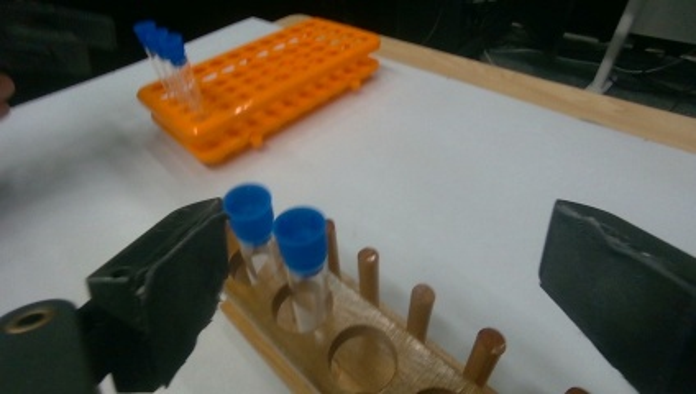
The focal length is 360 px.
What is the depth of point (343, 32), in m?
0.424
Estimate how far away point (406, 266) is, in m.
0.241
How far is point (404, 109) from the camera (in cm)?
37.9
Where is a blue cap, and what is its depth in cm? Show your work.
Position in the image: (301, 224)
Edges: (293, 208), (314, 272)
Size in the image = sqrt((314 - 293)^2 + (272 - 208)^2) = 67 px
Actual size ≈ 2.1 cm
Depth = focal length * actual size / size in the image = 360 * 2.1 / 67 = 11.3 cm
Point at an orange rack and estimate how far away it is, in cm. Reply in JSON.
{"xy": [266, 81], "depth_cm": 34.8}
